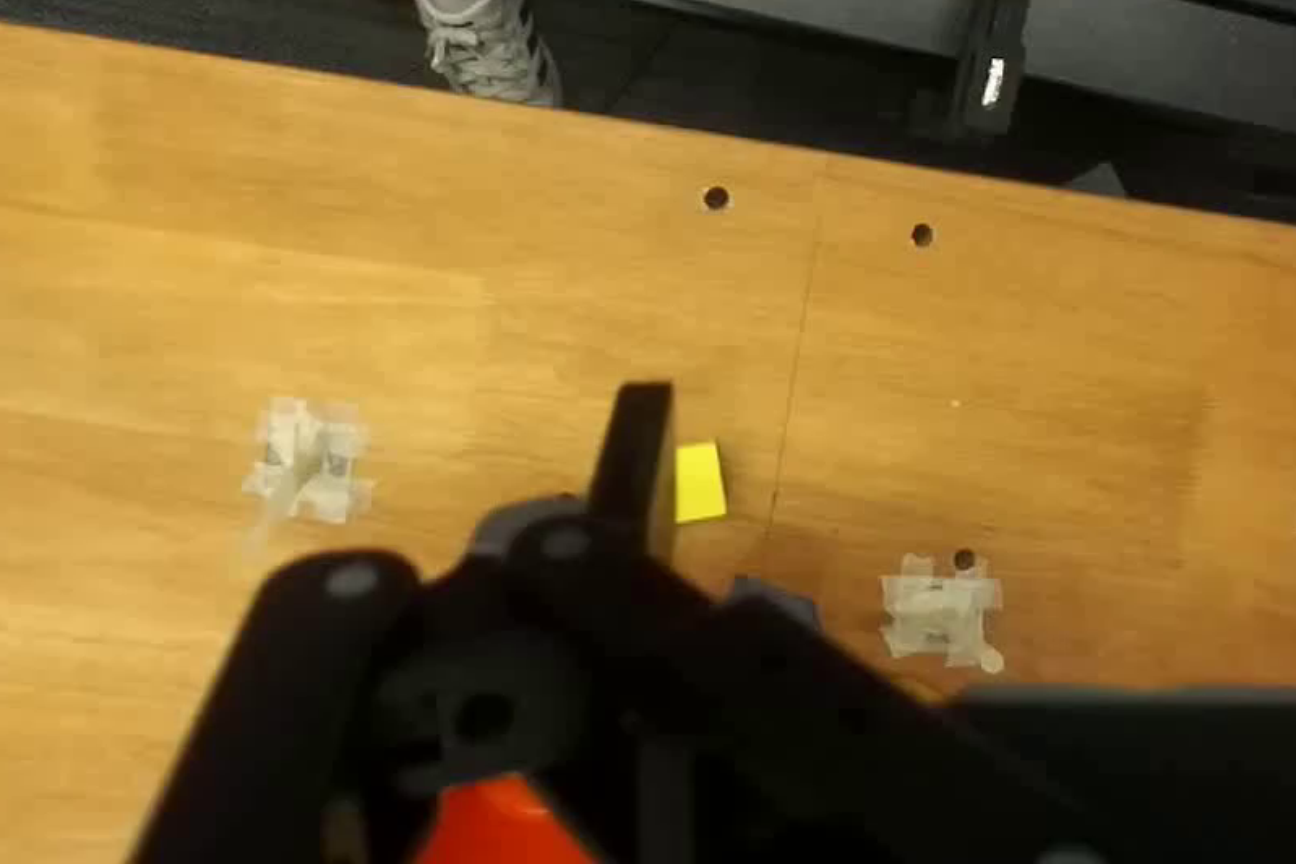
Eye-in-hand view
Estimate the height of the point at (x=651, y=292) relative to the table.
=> 0.0 cm
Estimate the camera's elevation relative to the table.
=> 45.9 cm
